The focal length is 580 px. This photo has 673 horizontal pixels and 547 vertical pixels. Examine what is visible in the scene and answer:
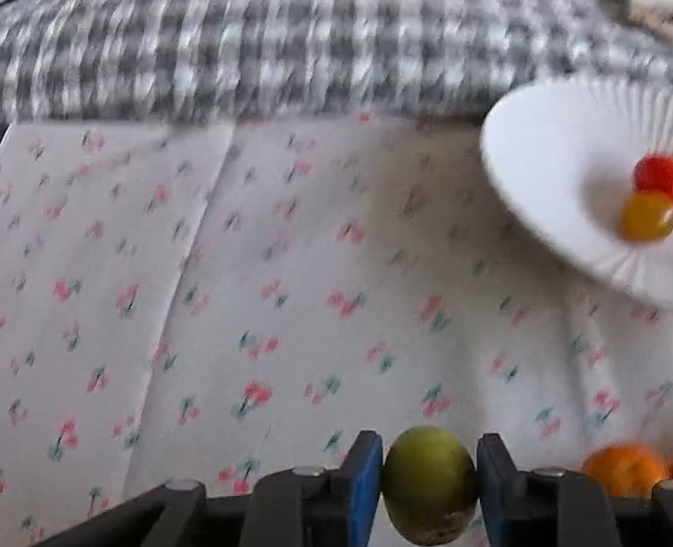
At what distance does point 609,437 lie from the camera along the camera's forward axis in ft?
0.705

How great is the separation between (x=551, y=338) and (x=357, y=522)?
177 millimetres

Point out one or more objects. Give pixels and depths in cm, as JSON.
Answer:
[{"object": "small green fruit", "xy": [429, 485], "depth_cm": 12.2}]

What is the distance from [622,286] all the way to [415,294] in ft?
0.319

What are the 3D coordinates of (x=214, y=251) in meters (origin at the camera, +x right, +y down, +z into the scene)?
(-0.065, -0.012, 0.302)

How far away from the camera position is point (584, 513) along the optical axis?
7.8 cm

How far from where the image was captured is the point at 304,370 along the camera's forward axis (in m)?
0.250

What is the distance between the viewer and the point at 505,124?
12.24 inches

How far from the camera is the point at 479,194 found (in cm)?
32.2

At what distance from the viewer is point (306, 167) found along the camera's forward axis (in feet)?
1.146

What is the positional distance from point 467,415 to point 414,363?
1.33 inches

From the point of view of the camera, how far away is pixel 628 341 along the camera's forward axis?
0.248 m

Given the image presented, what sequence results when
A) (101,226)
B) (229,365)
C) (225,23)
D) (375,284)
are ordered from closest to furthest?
1. (229,365)
2. (375,284)
3. (101,226)
4. (225,23)

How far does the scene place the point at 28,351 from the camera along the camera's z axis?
0.261 meters

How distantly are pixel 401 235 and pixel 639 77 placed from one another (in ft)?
0.749

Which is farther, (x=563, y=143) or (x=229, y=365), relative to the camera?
(x=563, y=143)

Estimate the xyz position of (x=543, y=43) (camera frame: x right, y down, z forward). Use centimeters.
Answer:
(14.3, -16.8, 37.3)
